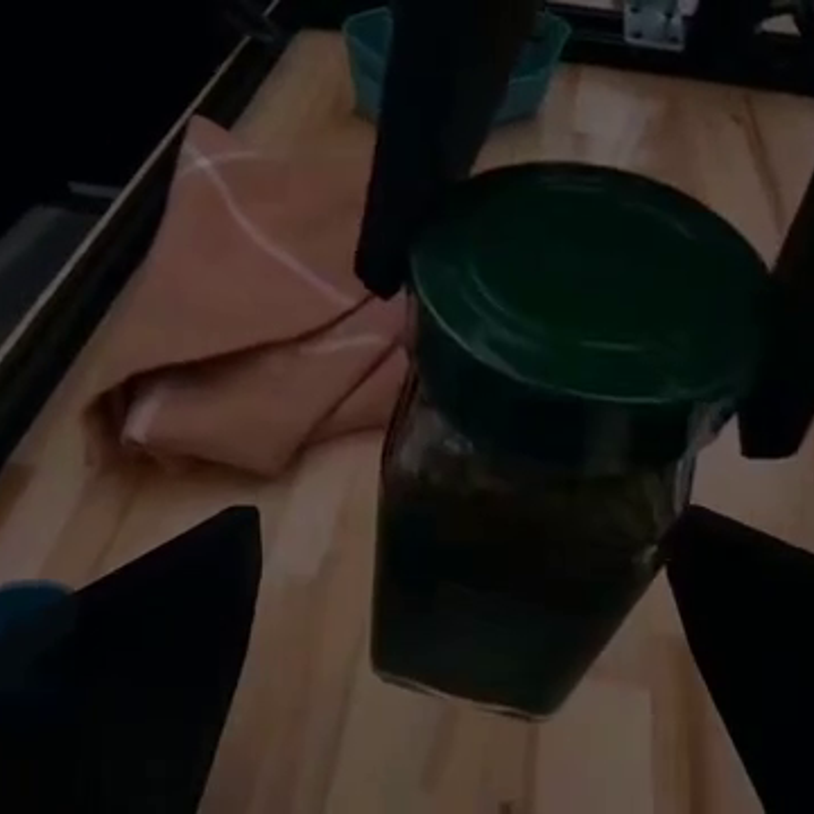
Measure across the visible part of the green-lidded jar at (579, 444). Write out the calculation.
Real size ≈ 3.7 cm
Opposite edges: (393, 418), (693, 460)
Size in the image = √((693 − 393)² + (460 − 418)²) = 303 px
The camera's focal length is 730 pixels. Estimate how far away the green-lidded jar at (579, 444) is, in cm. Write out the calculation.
Distance = focal length × real size / size in the image = 730 × 3.7 / 303 = 8.9 cm
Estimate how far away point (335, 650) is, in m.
0.29
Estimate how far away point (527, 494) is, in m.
0.09
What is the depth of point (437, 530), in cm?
9.3
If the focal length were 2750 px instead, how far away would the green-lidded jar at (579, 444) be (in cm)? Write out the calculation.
Distance = focal length × real size / size in the image = 2750 × 3.7 / 303 = 33.6 cm
